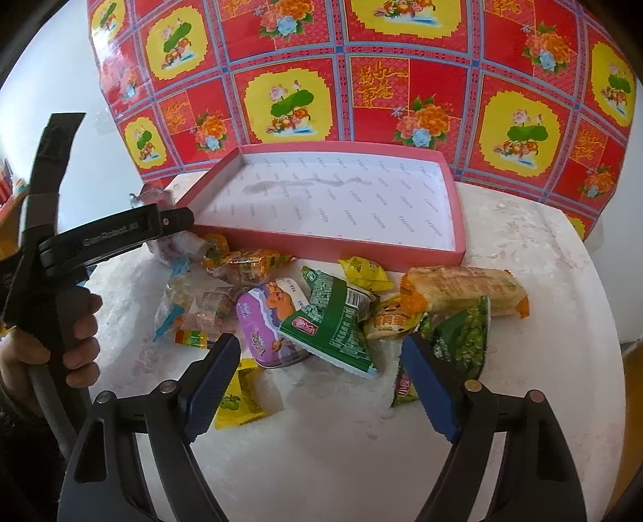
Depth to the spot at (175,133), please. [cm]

30.3 cm.

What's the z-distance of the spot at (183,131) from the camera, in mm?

300 mm.

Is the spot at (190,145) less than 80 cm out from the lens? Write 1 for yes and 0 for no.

1

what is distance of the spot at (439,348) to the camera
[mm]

112 mm.

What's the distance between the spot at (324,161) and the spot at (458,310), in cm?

25.2 cm.

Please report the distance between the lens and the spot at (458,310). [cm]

13.2 cm.

